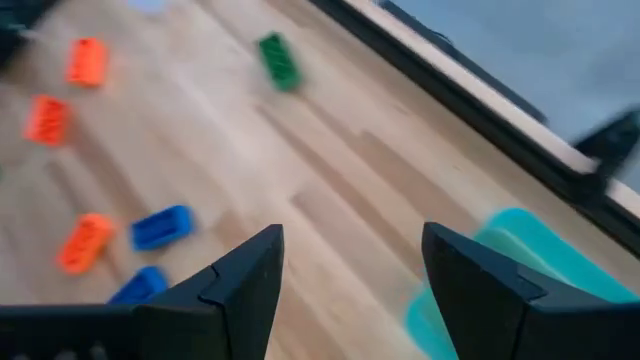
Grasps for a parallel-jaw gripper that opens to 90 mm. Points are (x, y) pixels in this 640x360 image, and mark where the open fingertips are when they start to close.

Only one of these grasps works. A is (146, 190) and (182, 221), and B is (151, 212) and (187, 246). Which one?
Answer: B

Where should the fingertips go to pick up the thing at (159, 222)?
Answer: [[162, 207], [171, 252]]

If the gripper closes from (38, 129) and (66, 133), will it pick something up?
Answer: Yes

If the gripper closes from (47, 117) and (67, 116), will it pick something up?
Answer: Yes

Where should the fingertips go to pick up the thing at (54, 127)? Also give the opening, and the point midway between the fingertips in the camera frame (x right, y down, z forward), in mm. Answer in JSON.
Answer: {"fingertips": [[48, 149], [63, 97]], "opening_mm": 78, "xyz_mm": [-386, -82, 458]}

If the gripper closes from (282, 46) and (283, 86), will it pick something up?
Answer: No

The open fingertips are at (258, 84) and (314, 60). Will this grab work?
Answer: Yes

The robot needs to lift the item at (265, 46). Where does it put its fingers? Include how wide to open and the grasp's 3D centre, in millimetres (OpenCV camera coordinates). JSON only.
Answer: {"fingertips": [[263, 76], [302, 55]], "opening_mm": 53, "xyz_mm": [-52, -137, 387]}

